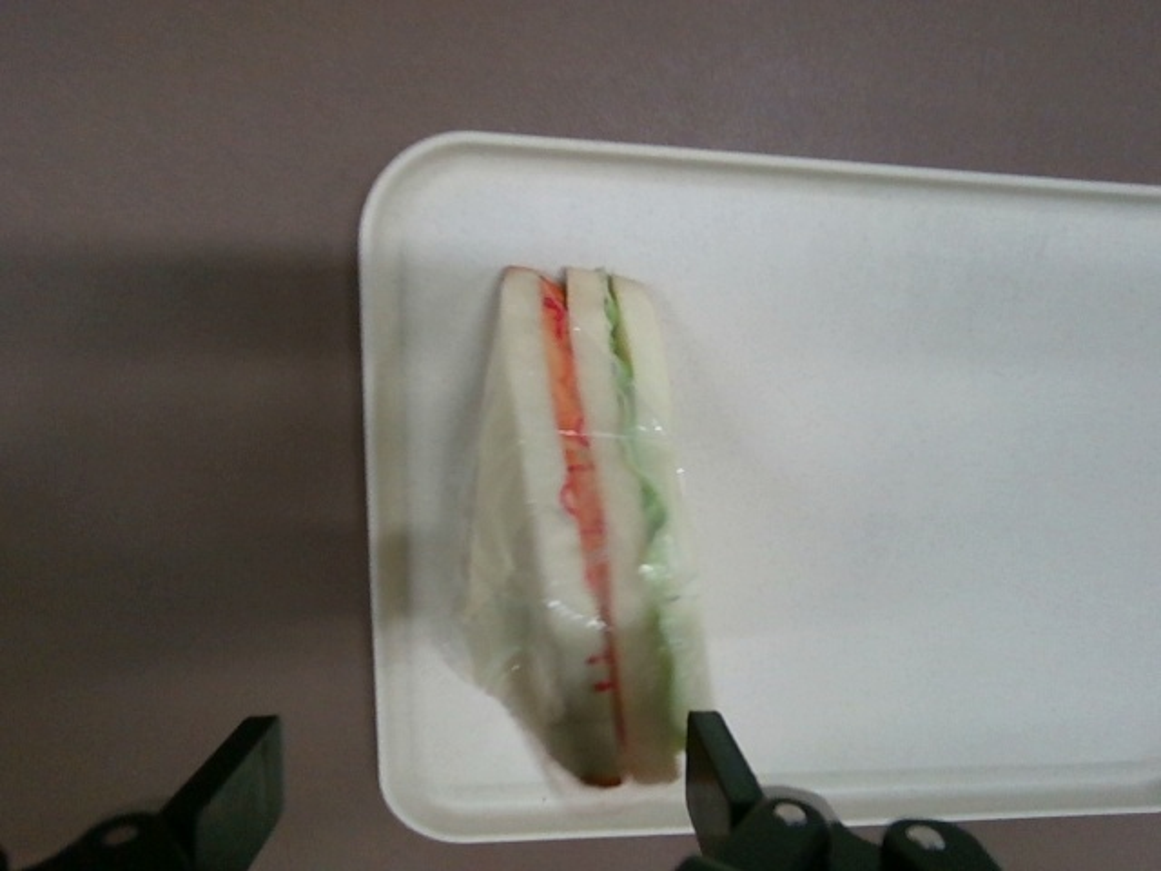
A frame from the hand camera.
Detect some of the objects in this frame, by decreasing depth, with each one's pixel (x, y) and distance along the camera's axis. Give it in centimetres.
1. white tray: [918, 412], 26.3 cm
2. wrapped sandwich: [581, 616], 17.0 cm

